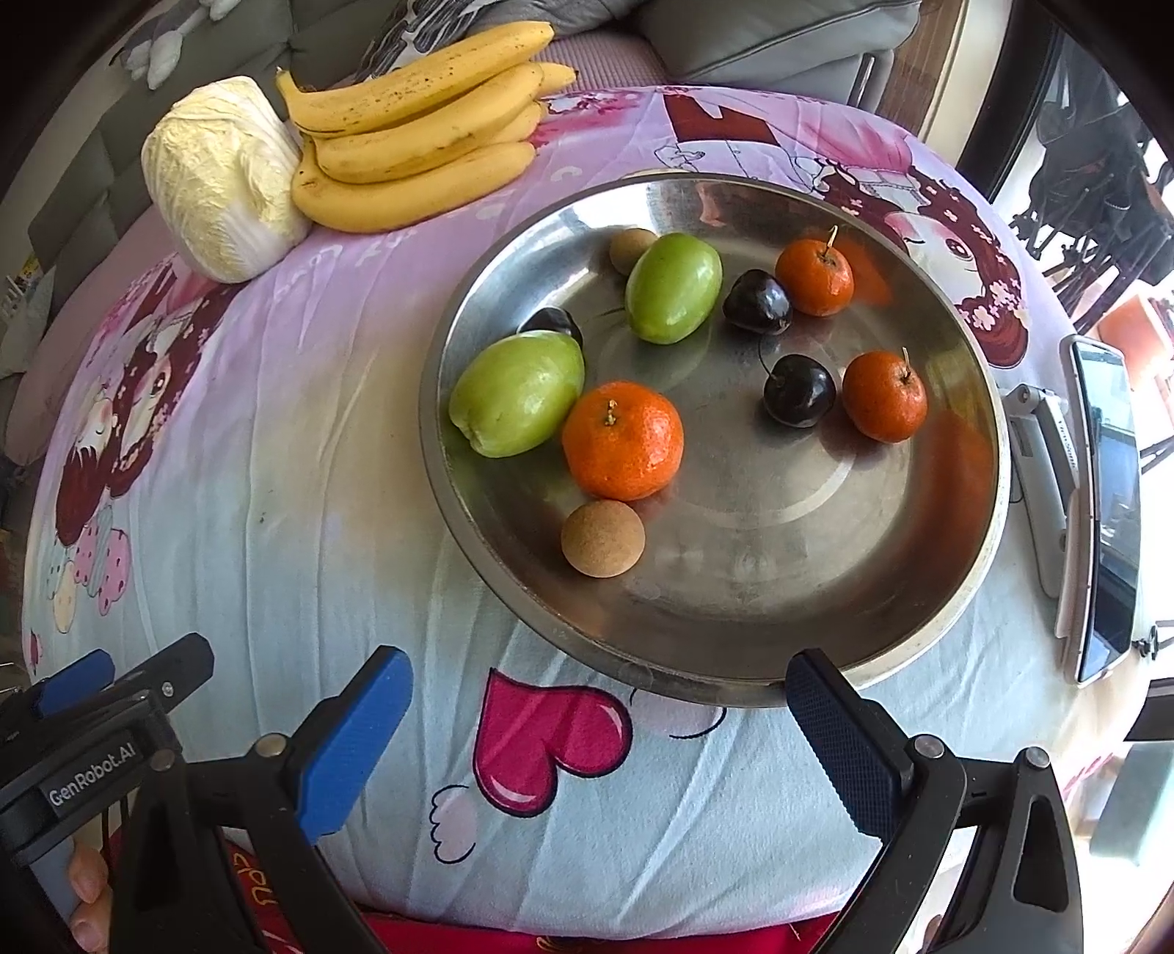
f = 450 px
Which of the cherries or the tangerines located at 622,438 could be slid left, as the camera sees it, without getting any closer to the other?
the tangerines
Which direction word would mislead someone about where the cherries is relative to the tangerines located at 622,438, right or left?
left
